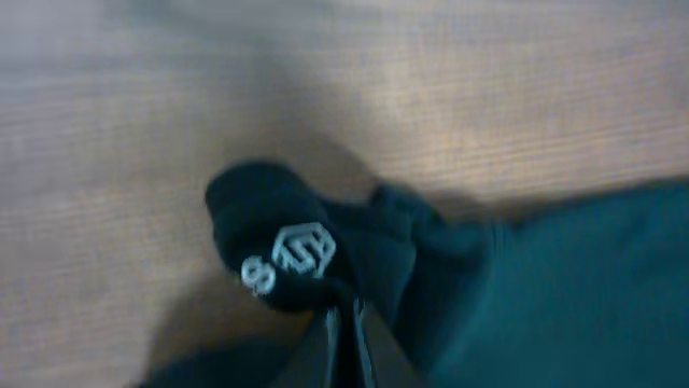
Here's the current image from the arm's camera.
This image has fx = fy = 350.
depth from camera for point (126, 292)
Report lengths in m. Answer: 0.180 meters.
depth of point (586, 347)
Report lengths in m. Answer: 0.195 meters.
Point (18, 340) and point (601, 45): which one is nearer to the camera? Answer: Point (18, 340).
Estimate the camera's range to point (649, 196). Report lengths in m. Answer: 0.214 meters.
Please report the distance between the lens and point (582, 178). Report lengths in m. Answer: 0.213 meters.
